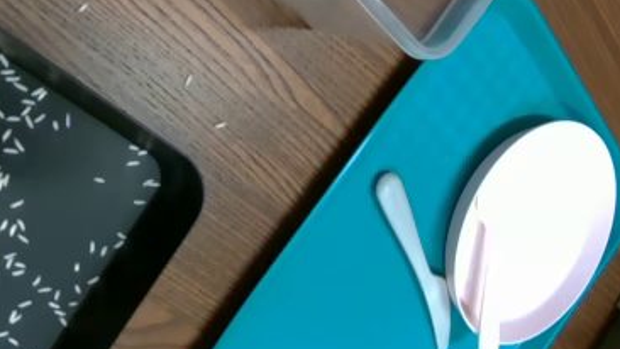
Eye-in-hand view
I want to know how far point 285,65 is from the camera. Report lengths in cm. No need to be exact. Answer in JSON. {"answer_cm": 32}
Is point 505,153 nearer the camera than point 127,243, or is it the reverse? Answer in JSON. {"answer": "point 127,243"}
Straight-line distance, point 53,136 to point 110,21, in cm? No need to be exact. Answer in JSON. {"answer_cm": 6}
